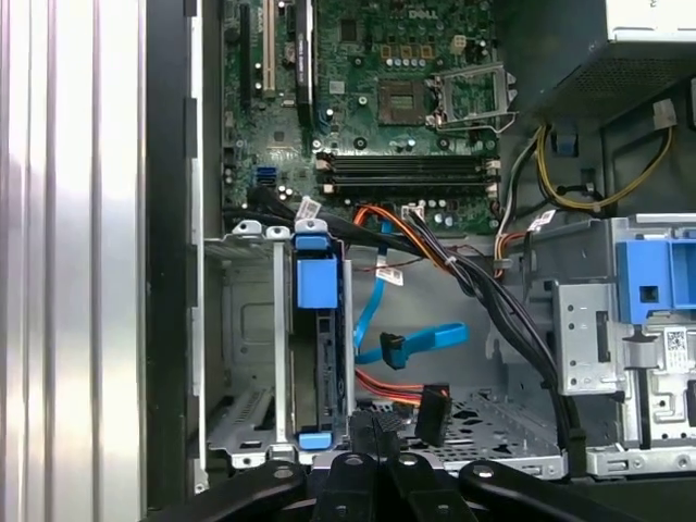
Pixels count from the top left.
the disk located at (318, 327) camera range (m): 0.24
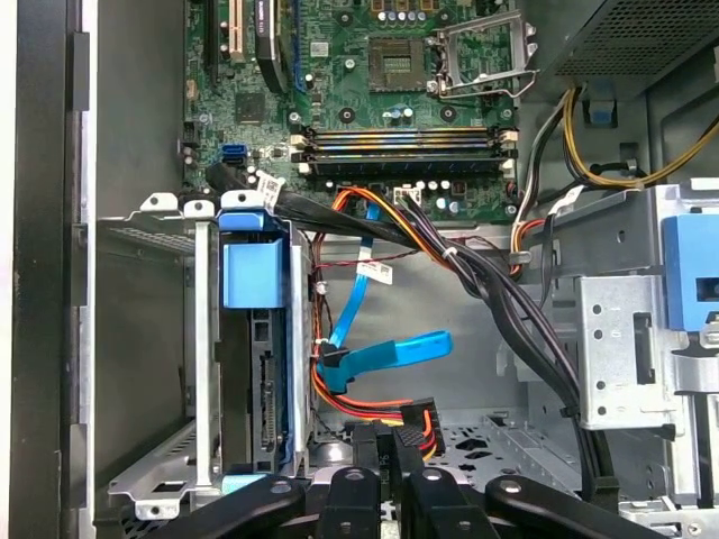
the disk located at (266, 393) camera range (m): 0.18
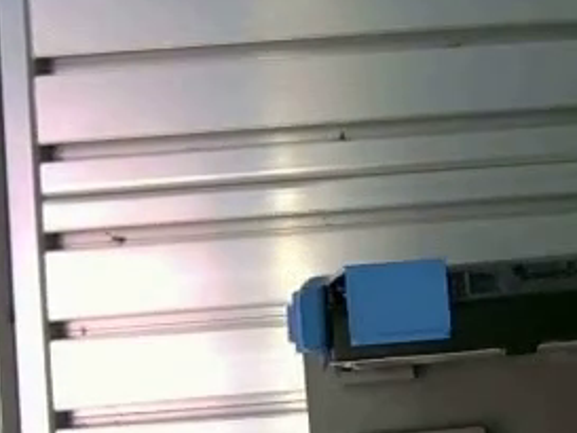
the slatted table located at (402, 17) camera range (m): 0.39
